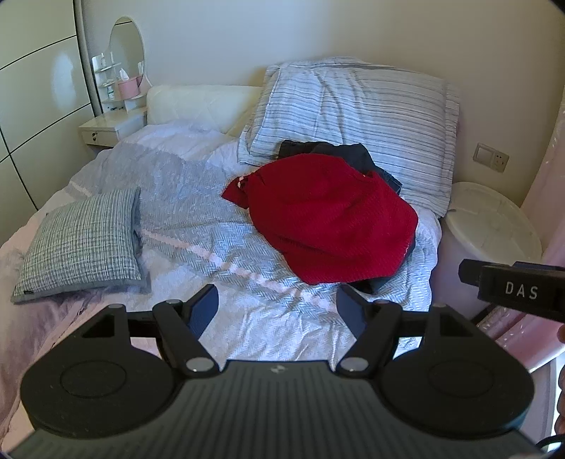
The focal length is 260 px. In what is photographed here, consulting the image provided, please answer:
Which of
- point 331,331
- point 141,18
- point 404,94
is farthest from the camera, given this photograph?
point 141,18

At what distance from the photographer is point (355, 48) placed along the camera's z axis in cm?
73.5

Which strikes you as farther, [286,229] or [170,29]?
[170,29]

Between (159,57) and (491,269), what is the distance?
4.652 ft

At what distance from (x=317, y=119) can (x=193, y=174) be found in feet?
1.326

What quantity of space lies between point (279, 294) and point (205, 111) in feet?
2.581

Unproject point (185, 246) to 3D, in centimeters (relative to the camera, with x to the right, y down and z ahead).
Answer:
(-22.1, 4.9, 60.7)

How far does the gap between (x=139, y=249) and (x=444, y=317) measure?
65.7cm

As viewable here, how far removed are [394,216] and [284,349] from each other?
0.349 meters

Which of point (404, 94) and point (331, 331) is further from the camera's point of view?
point (404, 94)

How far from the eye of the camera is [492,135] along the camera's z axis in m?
0.685

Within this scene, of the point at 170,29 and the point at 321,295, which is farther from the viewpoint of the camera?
the point at 170,29

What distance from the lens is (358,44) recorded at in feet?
2.363

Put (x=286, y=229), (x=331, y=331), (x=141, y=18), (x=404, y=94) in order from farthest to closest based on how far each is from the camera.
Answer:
(x=141, y=18) → (x=404, y=94) → (x=286, y=229) → (x=331, y=331)

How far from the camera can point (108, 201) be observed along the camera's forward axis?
0.572 m

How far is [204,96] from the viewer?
3.156ft

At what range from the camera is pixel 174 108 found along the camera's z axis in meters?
1.010

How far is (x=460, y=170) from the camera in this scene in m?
0.828

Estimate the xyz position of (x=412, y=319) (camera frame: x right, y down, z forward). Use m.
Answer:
(0.050, 0.034, 0.085)

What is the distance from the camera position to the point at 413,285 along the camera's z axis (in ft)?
1.667

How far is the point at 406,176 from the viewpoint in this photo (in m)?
0.697

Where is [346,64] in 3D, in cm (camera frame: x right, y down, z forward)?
(22.8, -54.1, 74.6)

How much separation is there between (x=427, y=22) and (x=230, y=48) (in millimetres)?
754
